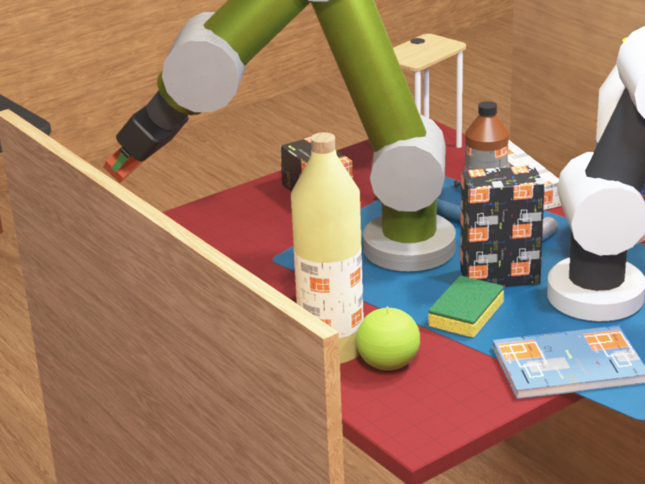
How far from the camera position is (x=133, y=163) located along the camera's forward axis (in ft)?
6.75

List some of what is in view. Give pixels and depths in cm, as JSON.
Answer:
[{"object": "sponge", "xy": [466, 306], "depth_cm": 189.9}, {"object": "book", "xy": [569, 361], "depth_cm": 179.4}]

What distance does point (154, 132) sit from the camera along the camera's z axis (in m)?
1.97

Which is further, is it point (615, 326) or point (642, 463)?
point (642, 463)

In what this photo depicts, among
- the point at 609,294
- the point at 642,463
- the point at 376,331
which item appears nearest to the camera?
the point at 376,331

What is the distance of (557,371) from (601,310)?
156mm

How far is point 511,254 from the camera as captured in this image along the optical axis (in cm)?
196.6

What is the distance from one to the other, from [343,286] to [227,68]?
1.123ft

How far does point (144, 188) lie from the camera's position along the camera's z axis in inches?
166.95

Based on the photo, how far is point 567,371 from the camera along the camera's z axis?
1.77m

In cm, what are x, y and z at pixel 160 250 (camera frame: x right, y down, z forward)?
(-19.9, 1.0, 169.9)

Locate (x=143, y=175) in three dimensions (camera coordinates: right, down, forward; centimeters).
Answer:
(-56.3, -20.9, 432.1)

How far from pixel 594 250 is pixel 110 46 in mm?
2749

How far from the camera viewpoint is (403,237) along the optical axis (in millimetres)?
2043

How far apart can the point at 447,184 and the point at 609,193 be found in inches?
19.97

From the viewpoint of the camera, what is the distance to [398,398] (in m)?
1.76

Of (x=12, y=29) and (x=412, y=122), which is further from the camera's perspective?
(x=12, y=29)

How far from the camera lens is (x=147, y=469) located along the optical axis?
77.68 inches
